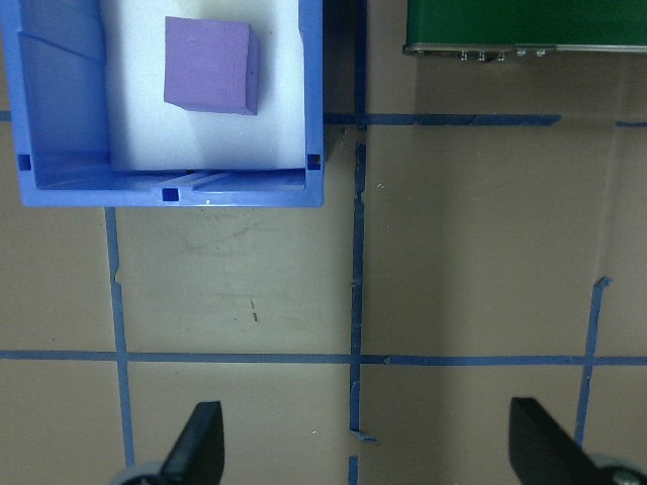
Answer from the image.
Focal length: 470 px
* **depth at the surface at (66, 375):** 0.491 m
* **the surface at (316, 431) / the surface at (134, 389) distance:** 0.197 m
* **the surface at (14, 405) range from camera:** 0.499 m
